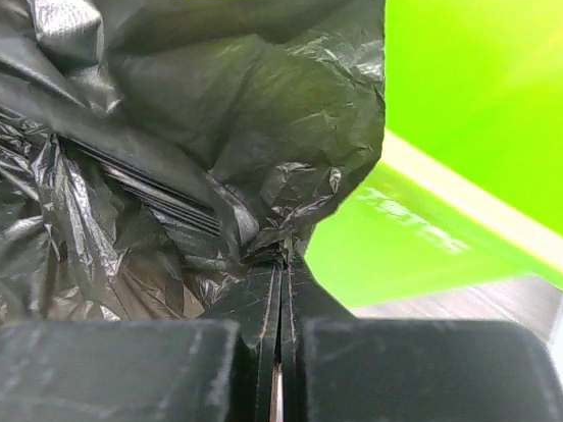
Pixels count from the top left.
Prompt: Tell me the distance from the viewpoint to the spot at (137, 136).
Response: Depth: 15.9 centimetres.

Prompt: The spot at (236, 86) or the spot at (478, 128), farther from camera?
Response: The spot at (478, 128), I'd say.

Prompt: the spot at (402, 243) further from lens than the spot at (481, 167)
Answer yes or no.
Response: No

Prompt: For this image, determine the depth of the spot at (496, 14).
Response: Approximately 38.0 centimetres.

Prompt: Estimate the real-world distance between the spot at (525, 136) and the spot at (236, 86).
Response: About 36.0 centimetres.

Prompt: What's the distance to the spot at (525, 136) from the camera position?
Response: I'd say 39.1 centimetres.

